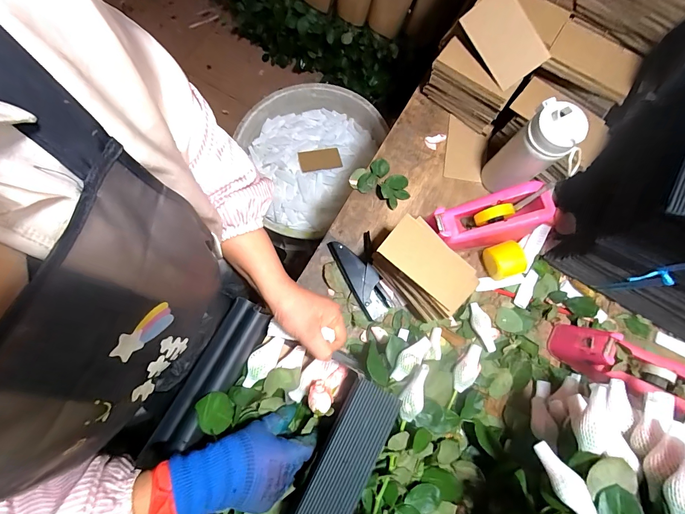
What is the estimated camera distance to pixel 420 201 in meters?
0.624

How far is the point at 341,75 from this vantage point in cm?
144.6

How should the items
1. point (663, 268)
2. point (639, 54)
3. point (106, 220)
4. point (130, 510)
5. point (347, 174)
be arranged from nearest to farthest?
point (106, 220) < point (130, 510) < point (663, 268) < point (639, 54) < point (347, 174)

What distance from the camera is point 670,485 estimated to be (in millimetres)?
314

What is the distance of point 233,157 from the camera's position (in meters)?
0.384

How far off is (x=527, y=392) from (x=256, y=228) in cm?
50.6

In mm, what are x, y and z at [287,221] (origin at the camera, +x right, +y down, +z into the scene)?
(-178, -116, 1081)

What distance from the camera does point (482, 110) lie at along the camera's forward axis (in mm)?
606

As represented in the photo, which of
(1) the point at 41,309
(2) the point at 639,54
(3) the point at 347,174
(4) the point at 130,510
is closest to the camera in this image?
(1) the point at 41,309

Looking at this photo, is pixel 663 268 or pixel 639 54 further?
pixel 639 54

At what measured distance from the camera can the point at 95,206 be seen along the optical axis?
19.8cm

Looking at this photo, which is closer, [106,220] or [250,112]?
[106,220]

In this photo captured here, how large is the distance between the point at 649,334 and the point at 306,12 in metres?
1.470

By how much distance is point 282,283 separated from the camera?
0.411m

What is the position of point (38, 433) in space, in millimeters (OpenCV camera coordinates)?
(-191, 111, 209)

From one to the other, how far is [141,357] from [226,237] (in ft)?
0.571

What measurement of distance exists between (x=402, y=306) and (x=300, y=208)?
60.7 centimetres

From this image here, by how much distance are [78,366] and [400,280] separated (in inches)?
15.84

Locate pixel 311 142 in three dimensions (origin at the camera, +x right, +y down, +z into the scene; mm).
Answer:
(-110, -407, 1183)

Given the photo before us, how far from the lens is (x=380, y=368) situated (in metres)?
0.486

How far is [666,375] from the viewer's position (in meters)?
0.483

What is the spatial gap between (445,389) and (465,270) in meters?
0.193

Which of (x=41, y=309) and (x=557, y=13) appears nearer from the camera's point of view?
(x=41, y=309)
